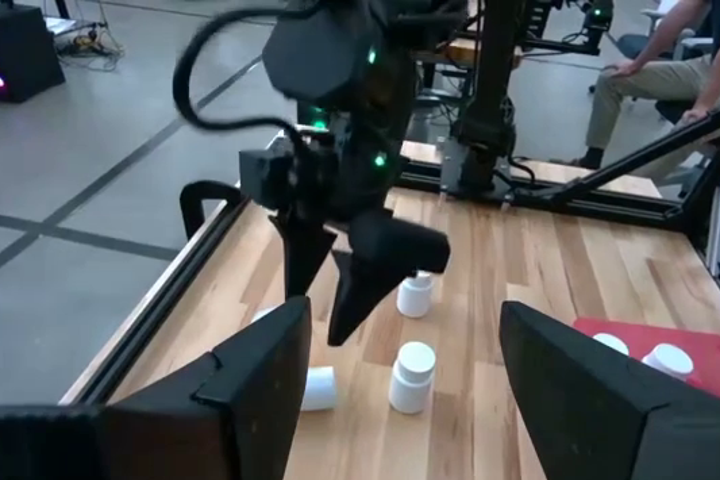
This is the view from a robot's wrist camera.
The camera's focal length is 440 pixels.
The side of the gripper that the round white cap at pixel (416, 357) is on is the right.
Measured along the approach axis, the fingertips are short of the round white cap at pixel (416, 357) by 10.2 inches.
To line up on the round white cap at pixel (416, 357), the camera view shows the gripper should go down.
